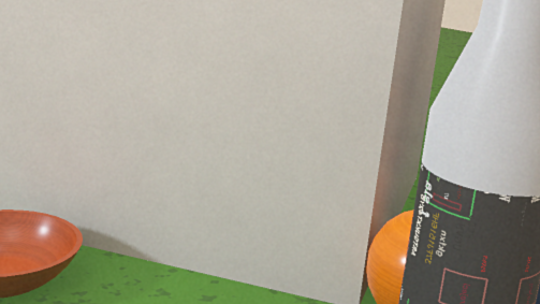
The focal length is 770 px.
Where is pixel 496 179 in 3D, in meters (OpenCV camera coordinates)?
(0.090, 0.011, 0.300)

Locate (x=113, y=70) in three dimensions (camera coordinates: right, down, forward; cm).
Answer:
(-9.0, -4.7, 44.8)

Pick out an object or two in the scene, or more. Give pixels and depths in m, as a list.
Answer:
- bottle (491, 170): 0.300 m

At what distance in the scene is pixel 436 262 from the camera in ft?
1.054

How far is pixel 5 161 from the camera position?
488 mm

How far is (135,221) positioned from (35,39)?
12.2 cm

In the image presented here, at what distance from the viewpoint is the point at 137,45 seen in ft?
1.440

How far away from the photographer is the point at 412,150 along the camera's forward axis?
1.940ft

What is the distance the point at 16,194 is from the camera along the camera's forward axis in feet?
1.613

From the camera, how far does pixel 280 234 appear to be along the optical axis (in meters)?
0.442

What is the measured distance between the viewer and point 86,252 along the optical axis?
47.7cm

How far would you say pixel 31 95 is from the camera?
46.9cm
